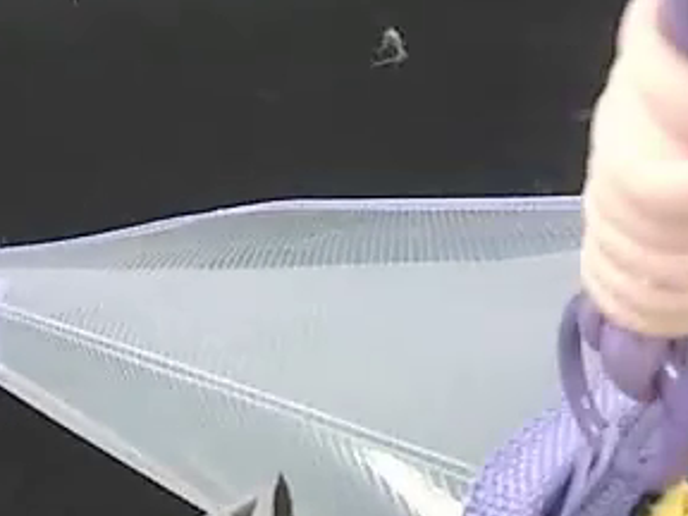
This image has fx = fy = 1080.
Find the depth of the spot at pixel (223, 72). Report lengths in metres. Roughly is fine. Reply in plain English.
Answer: Its depth is about 0.40 m.
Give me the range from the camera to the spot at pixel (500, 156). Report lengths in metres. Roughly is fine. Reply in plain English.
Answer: Around 0.37 m.
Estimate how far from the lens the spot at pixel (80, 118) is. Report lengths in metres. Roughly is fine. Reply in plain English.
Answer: Its depth is about 0.38 m.
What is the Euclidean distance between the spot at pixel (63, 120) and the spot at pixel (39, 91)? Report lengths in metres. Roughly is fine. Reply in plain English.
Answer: I get 0.02 m.
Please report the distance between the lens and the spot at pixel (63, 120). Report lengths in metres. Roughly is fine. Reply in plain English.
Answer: Close to 0.38 m.
